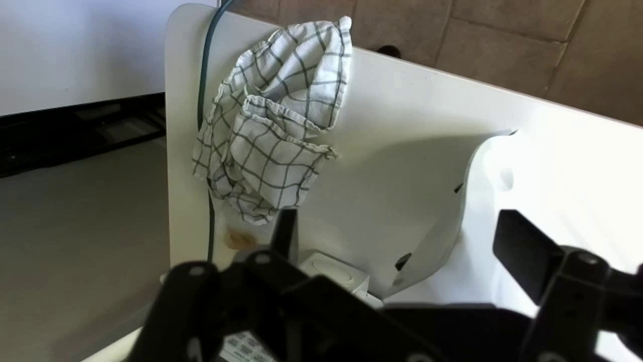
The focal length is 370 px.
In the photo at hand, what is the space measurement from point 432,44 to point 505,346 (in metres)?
1.164

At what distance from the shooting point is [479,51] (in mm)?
1053

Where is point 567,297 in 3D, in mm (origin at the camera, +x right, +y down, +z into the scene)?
(59, 28, 89)

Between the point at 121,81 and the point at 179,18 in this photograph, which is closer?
the point at 179,18

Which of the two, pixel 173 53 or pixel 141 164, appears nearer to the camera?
pixel 173 53

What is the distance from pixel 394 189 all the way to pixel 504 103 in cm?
16.8

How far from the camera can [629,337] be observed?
0.369ft

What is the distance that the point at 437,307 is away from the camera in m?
0.097

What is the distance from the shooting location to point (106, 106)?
79.28 inches

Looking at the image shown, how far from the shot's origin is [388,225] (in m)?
0.515

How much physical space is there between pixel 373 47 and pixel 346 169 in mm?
826

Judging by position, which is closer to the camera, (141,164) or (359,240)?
(359,240)

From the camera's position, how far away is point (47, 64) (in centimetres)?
104.2

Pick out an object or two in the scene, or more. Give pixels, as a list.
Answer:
- door (477, 241)

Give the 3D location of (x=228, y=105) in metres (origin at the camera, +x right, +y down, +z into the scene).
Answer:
(-0.153, -0.122, 0.585)

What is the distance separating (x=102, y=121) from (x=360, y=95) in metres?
1.887

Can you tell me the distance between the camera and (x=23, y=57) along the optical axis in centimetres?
98.7

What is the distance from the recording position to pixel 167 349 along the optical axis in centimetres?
8.0
